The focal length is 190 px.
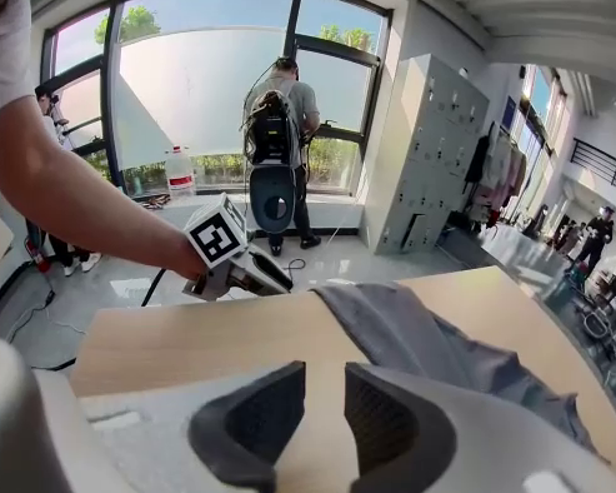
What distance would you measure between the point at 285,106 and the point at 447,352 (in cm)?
124.3

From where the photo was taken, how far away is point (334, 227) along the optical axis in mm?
2087

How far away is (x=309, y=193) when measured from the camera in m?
2.120

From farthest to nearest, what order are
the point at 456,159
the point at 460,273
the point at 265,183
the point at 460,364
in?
1. the point at 456,159
2. the point at 265,183
3. the point at 460,273
4. the point at 460,364

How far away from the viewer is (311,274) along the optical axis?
1.536 meters

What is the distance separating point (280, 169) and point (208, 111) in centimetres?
113.8

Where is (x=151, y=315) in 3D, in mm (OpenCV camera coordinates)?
(-229, 93, 220)

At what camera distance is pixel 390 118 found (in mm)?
1500

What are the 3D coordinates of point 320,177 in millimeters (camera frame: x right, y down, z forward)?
(140, -825, 2193)

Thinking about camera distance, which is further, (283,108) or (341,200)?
(341,200)

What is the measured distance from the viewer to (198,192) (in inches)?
72.40

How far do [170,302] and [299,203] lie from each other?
122.2cm

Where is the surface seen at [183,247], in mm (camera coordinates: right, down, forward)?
(-179, -3, 247)

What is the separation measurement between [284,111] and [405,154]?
1.008 meters

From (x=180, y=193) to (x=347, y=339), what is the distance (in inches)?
77.23

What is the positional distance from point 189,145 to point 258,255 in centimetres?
199.1

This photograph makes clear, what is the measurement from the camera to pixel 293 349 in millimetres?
207

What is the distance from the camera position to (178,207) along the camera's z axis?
5.151ft

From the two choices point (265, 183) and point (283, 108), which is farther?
point (265, 183)

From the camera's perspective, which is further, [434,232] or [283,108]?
[434,232]

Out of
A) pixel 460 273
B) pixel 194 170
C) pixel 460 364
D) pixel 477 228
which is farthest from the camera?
pixel 477 228

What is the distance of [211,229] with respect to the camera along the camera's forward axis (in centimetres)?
23.5

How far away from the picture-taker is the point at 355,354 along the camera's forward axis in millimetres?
206
